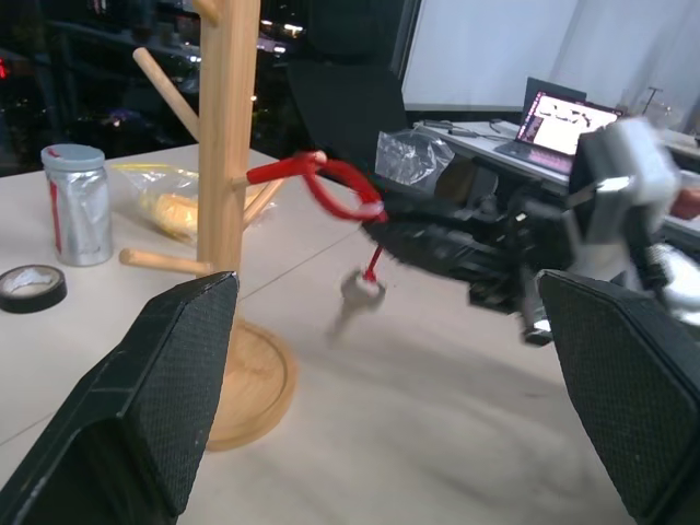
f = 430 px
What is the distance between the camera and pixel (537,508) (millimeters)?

291

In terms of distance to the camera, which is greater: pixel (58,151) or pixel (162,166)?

pixel (162,166)

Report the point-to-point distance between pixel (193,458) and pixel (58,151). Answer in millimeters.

452

